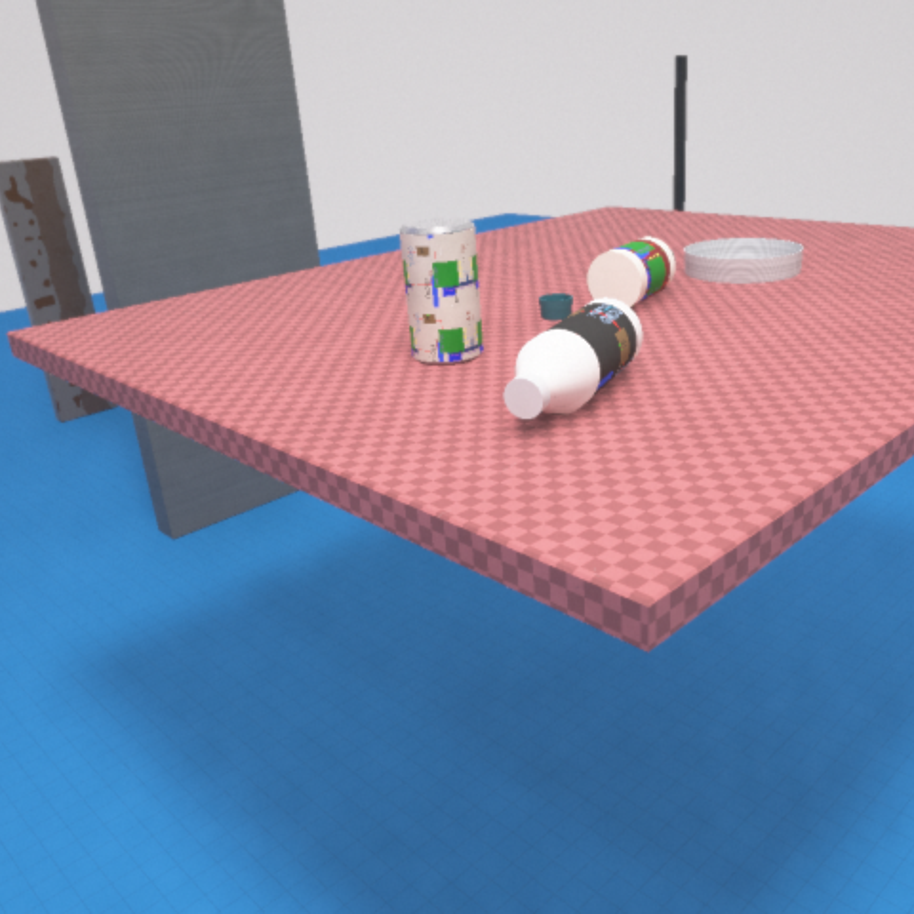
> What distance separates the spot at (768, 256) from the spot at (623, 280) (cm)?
31
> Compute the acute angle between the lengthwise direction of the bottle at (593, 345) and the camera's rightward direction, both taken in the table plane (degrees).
61
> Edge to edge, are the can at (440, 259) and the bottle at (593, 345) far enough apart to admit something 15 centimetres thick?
no
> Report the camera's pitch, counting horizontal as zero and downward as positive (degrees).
22
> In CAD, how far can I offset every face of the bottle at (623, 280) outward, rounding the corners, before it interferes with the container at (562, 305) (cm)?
3
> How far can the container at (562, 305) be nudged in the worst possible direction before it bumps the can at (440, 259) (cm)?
12
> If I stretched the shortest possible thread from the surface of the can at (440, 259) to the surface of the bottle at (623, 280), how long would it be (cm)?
18
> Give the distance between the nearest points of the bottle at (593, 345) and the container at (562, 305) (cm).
16
